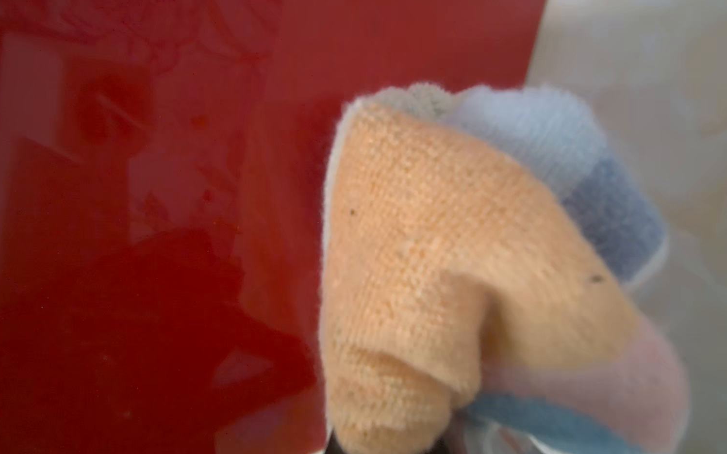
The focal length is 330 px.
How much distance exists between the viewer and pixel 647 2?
0.339ft

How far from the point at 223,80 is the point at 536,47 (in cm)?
12.2

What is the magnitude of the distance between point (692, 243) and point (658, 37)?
6.3 cm

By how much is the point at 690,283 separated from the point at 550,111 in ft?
0.270

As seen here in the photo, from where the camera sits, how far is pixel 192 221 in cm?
6.9

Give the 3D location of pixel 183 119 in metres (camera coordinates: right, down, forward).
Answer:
(-0.034, -0.019, 0.063)

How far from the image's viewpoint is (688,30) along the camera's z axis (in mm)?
96

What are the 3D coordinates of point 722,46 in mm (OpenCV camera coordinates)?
(107, -50, 91)

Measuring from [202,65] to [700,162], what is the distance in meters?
0.136

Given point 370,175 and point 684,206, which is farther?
point 684,206

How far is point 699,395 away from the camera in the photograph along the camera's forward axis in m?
0.093

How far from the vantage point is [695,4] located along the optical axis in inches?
3.75

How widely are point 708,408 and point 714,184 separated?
0.202ft

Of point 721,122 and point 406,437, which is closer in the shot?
point 406,437

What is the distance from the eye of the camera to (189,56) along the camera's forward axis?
61 millimetres

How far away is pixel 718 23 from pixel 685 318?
0.275 feet

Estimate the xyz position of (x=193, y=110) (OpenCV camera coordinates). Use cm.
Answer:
(-3.2, -2.1, 6.3)

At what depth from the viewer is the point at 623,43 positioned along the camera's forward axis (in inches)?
4.23

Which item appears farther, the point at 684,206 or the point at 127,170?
the point at 684,206

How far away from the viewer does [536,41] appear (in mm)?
126

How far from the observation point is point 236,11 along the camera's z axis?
0.207 feet
